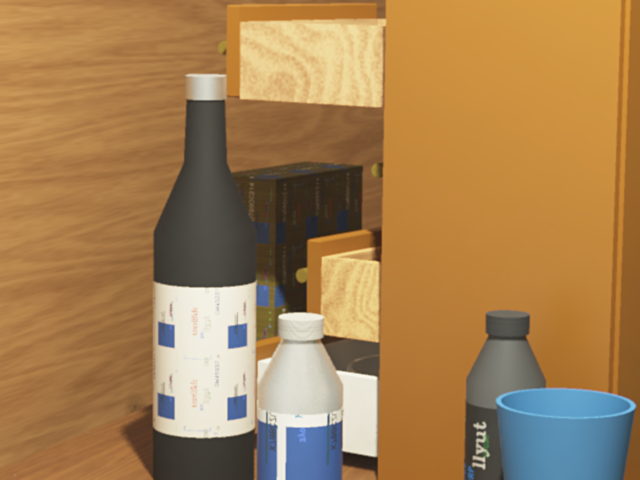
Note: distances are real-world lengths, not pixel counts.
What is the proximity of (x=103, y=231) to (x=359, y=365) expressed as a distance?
26.9 centimetres

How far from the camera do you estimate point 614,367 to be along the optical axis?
1.36 metres

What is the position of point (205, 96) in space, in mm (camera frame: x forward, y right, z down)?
(1438, -83, -104)

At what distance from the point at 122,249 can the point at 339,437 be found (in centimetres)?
48.6

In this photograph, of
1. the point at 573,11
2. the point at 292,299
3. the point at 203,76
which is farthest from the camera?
the point at 292,299

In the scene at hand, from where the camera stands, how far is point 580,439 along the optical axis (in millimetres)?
1229

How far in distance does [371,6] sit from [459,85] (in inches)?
11.77

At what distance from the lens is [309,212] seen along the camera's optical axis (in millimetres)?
1738

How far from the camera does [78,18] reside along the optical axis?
1657 mm

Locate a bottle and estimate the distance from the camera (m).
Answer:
(493, 380), 1.331 m

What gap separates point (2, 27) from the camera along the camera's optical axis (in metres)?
1.55

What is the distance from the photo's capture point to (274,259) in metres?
1.70

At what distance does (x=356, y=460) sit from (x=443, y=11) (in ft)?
1.21

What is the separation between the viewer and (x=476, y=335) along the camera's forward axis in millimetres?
1416

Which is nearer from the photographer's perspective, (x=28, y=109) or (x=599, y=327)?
(x=599, y=327)

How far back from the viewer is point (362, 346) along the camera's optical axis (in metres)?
1.67

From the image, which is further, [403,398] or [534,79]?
[403,398]

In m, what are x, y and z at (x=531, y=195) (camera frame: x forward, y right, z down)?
(1.379, 0.147, -0.031)
